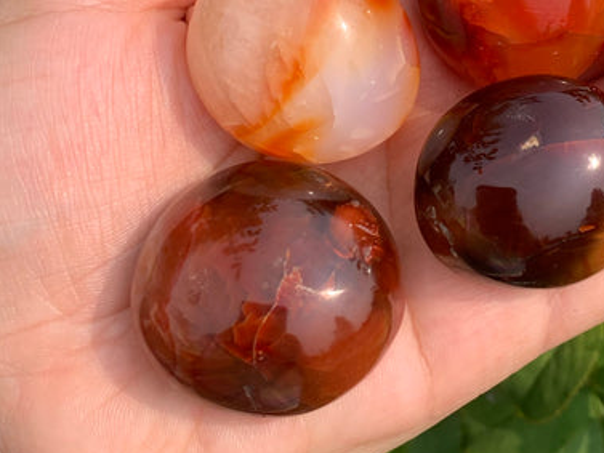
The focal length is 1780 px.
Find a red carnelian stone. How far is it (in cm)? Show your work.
Location: (268, 288)
Endpoints: (133, 298), (399, 276)
Span in the image = sqrt((399 - 133)^2 + (298 - 276)^2) = 267 px
Real span: about 4.0 cm
Distance from the camera = focal length * real span / span in the image = 1780 * 4.0 / 267 = 26.7 cm
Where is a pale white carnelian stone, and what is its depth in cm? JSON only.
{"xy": [303, 50], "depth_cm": 27.5}
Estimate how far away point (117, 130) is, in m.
0.289
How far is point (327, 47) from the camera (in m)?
0.277
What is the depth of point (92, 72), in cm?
28.6
